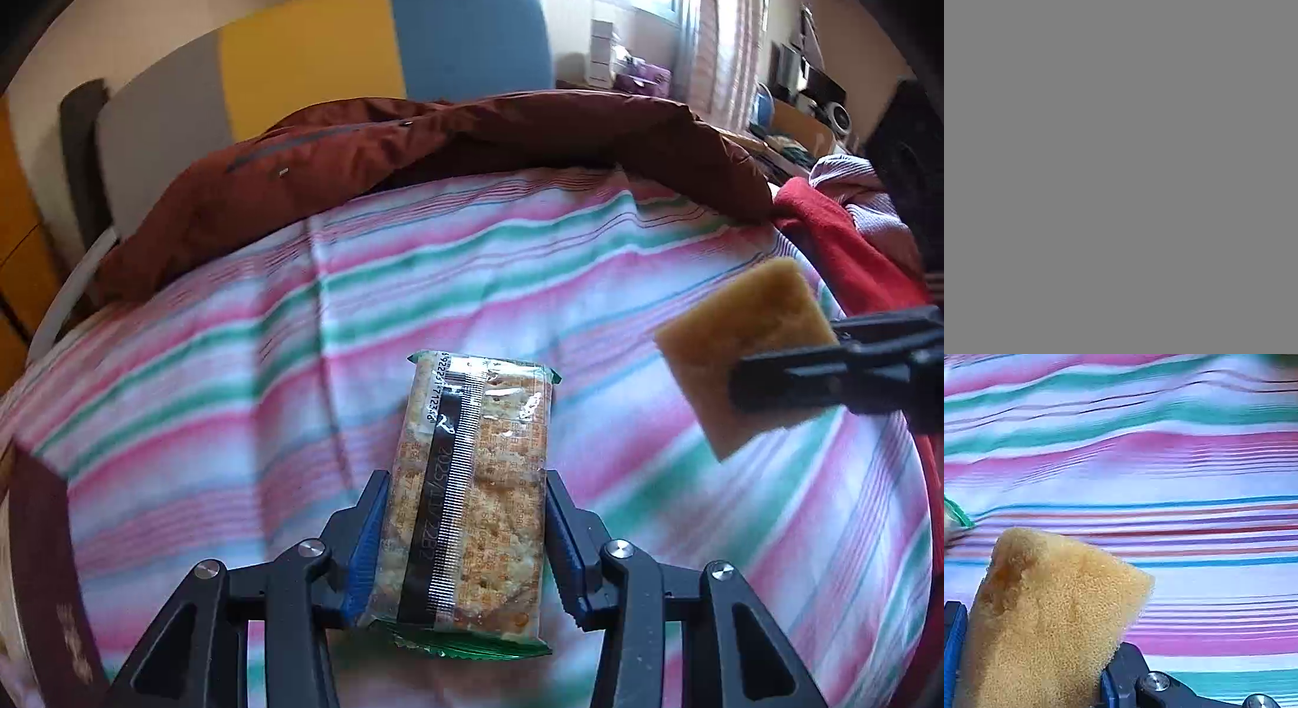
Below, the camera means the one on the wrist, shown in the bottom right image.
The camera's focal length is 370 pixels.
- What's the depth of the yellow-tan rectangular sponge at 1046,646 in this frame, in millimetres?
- 91 mm
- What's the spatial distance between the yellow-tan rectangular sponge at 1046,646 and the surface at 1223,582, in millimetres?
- 89 mm
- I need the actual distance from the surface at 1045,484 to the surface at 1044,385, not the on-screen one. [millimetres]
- 83 mm
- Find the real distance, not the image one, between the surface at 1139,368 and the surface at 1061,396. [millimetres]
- 54 mm
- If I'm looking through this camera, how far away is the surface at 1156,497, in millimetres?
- 177 mm
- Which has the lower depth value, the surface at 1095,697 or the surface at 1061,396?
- The surface at 1095,697
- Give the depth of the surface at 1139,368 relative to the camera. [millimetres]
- 218 mm
